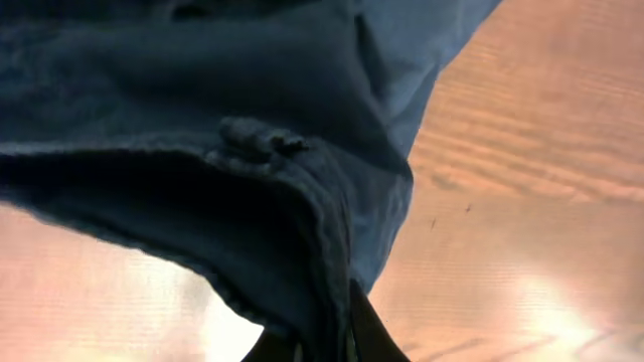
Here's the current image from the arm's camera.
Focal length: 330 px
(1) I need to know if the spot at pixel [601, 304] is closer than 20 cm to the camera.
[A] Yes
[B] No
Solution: [B]
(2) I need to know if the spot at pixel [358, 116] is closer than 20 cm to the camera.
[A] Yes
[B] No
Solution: [B]
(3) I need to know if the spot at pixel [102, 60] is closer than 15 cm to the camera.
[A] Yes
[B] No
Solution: [B]
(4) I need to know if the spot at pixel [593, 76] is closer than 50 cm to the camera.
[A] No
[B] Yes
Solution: [B]
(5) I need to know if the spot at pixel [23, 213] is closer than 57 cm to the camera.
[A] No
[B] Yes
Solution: [B]
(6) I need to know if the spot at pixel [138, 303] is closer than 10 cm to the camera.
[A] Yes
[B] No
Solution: [B]
